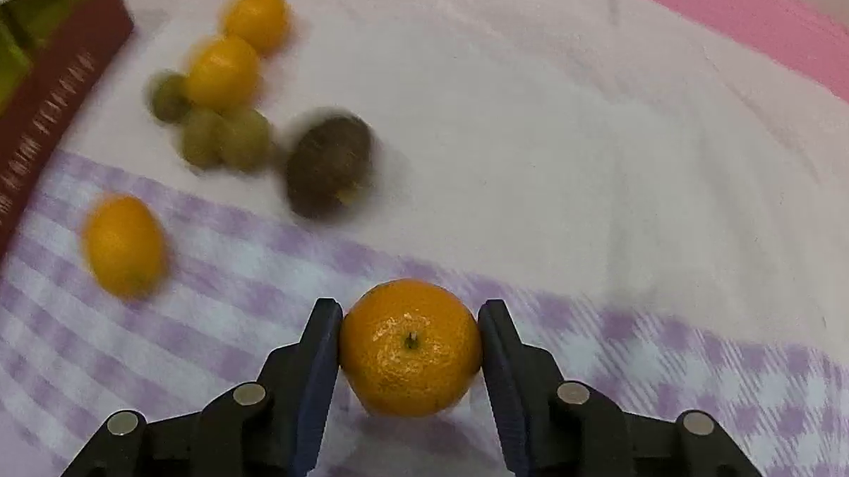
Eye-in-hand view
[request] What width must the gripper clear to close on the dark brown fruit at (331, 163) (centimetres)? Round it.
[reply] Around 4 centimetres.
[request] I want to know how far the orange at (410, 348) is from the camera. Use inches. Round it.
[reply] Around 4 inches.
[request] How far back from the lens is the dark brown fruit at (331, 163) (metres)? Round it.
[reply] Around 0.15 metres.
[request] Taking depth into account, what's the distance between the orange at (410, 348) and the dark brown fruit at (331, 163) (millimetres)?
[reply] Around 72 millimetres.
